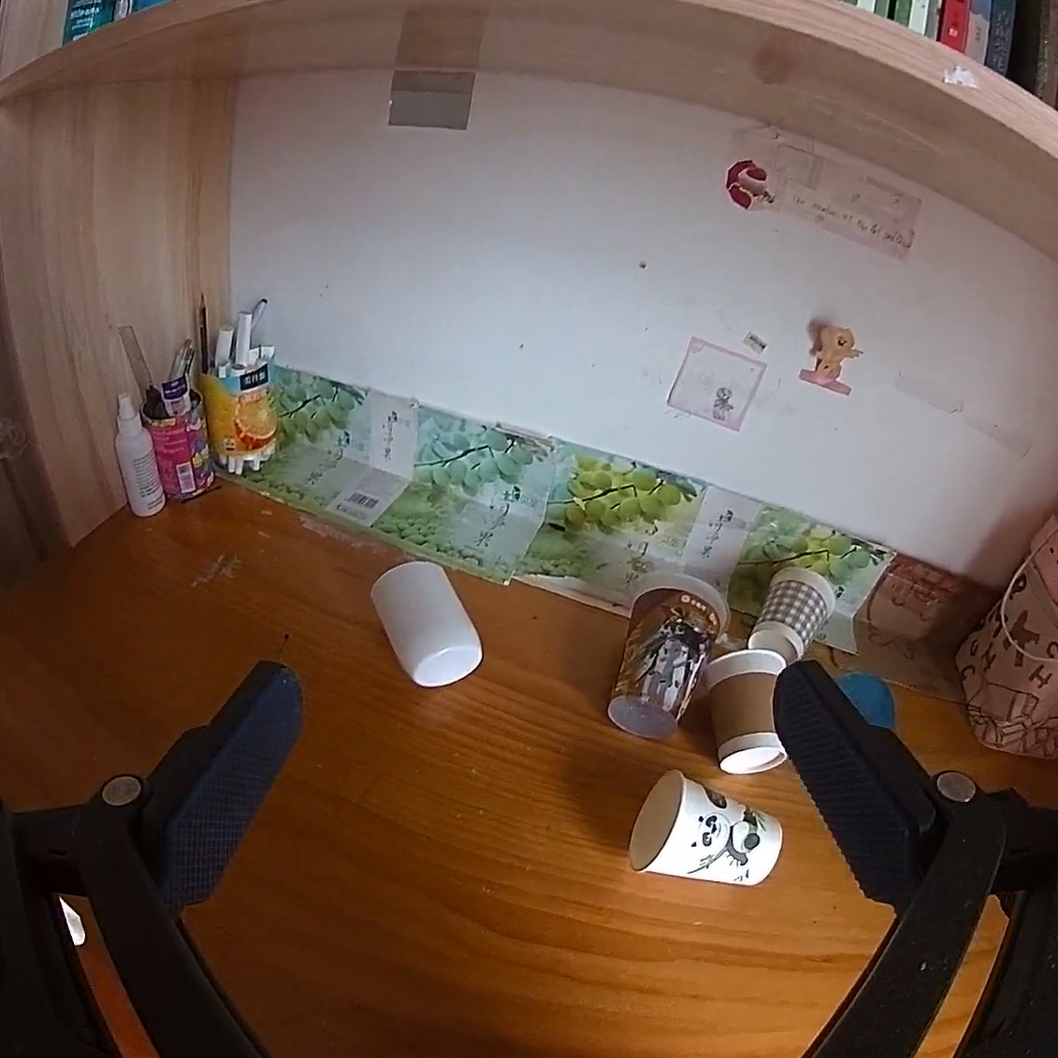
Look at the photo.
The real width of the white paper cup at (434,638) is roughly six centimetres.
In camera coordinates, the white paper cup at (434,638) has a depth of forty centimetres.
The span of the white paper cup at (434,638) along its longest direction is ten centimetres.
